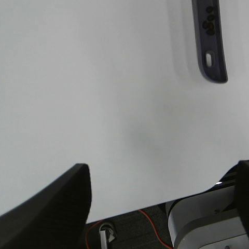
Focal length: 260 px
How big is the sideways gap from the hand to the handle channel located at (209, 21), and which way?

Right by 2.4 inches

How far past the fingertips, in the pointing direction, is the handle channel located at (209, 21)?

About 9.0 inches

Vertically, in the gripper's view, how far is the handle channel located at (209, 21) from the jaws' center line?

Up by 2.6 inches

